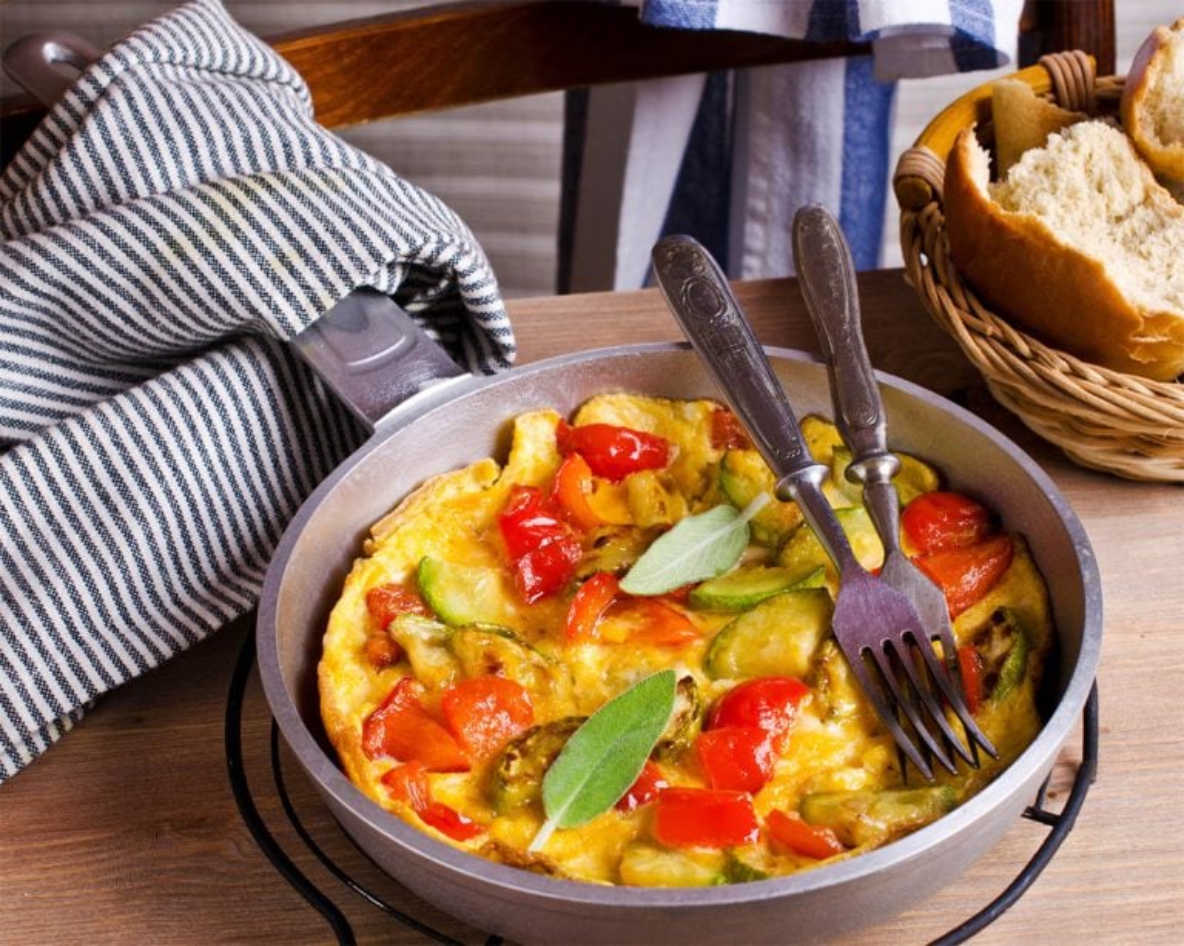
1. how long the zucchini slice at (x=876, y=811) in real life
Approx. 0.043 m
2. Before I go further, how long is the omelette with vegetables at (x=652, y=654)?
Approx. 0.218 m
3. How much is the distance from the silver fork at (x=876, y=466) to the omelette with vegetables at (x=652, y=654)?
Approx. 0.093 m
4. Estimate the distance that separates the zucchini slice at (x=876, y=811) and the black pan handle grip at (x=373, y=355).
Approx. 0.234 m
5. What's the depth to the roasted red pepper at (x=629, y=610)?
Approx. 0.642 m
